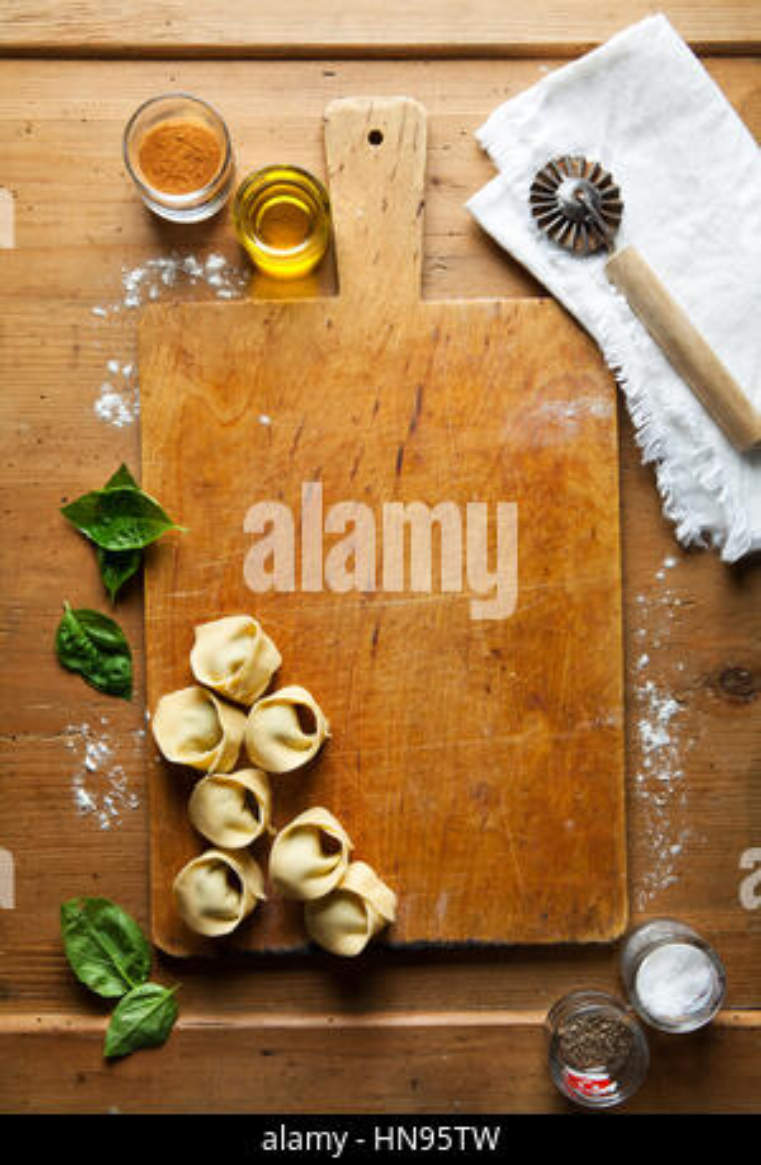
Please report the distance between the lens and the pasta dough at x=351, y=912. 63.5 cm
